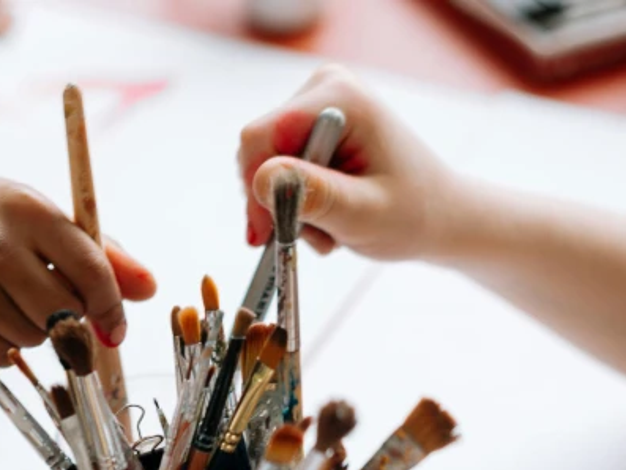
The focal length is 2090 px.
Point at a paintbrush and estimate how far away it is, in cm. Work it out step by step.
Location: (90, 227)
Edges: (68, 85), (125, 426)
Size in pixels = √((125 − 68)² + (426 − 85)²) = 346 px
Actual size ≈ 14.3 cm
Distance from the camera = focal length × actual size / size in pixels = 2090 × 14.3 / 346 = 86.4 cm
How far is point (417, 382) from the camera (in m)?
1.129
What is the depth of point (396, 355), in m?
1.151
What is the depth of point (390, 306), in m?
1.192
